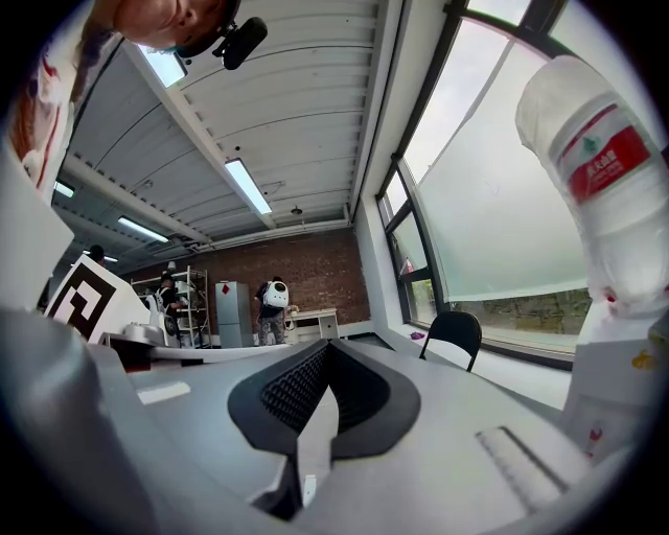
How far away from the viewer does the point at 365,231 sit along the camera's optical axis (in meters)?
2.669

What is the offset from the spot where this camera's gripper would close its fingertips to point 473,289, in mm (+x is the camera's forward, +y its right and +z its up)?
(884, 1099, -159)

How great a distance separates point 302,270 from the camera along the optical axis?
3310mm

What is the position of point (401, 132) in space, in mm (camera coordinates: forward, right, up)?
(1327, 736, 1392)

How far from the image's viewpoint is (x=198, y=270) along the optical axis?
10.699ft

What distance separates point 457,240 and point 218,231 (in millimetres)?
4211

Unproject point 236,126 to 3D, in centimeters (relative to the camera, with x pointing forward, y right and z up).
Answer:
(119.4, -99.8, 141.5)

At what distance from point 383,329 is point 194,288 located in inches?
138.30

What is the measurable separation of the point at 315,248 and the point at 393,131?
2.548 meters

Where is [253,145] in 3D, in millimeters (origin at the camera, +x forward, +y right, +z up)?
(1489, -923, 1366)

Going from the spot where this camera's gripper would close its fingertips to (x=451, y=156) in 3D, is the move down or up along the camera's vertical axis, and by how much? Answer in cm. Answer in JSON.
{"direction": "up", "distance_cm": 88.9}

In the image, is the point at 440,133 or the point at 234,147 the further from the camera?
the point at 234,147

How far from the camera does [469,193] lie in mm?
874

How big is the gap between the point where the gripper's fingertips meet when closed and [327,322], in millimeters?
3067

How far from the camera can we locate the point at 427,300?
1.786 metres

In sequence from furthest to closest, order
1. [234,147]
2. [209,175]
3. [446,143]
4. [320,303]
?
[320,303] > [209,175] > [234,147] > [446,143]

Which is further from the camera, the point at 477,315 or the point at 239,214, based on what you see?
the point at 239,214

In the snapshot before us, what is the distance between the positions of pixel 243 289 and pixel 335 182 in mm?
2648

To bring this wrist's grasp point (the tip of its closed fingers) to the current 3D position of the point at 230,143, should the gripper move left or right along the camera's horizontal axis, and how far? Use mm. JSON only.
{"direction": "left", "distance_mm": 1153}

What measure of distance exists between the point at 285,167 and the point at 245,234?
2106 millimetres

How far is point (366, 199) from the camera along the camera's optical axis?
2499mm

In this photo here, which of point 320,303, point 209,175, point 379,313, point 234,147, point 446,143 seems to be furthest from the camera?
point 320,303

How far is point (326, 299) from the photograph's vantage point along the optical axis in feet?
10.513

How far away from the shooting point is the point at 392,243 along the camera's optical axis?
228.7cm

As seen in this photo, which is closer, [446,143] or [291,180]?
[446,143]

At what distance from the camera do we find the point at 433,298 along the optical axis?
1641 millimetres

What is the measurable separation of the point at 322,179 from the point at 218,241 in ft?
8.382
